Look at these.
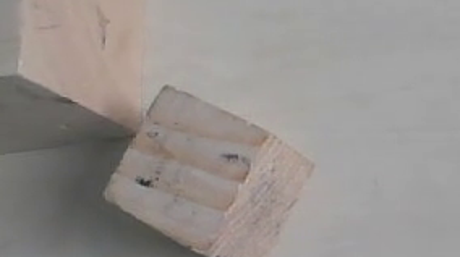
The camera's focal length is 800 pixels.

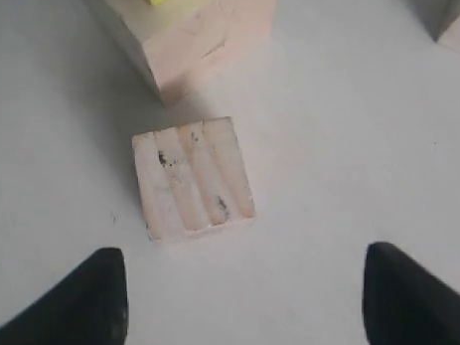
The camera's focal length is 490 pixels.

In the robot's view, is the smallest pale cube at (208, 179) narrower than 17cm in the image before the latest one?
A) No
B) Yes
B
